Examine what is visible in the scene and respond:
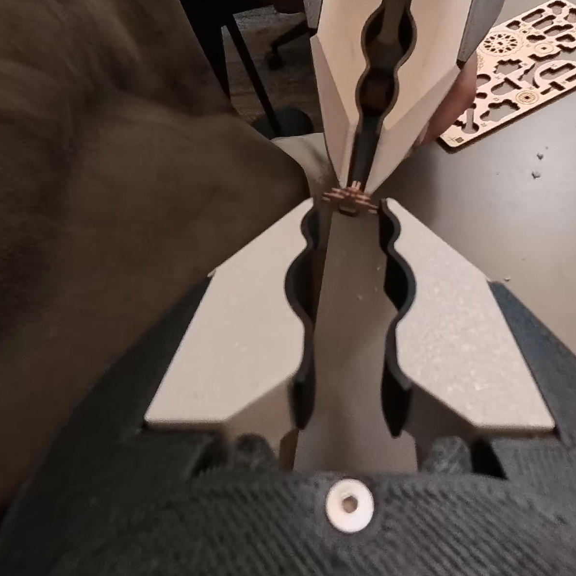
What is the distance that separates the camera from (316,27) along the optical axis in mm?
146

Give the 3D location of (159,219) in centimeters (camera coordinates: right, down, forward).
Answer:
(-6.6, -4.0, 22.5)

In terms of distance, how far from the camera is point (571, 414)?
0.200 ft

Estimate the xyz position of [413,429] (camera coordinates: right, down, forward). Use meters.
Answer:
(0.025, 0.026, 0.075)

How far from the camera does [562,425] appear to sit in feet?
0.20

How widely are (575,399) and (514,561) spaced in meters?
0.03

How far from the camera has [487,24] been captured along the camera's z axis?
13.8 cm

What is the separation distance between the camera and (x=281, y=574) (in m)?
0.05

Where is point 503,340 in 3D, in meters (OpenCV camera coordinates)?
(0.044, 0.010, 0.073)

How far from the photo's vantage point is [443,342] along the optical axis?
2.96 inches

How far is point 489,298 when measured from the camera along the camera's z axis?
0.08 meters

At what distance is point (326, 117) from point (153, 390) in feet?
0.39

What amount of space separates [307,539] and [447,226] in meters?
0.19

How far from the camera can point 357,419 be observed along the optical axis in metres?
0.18

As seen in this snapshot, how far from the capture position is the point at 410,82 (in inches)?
5.45
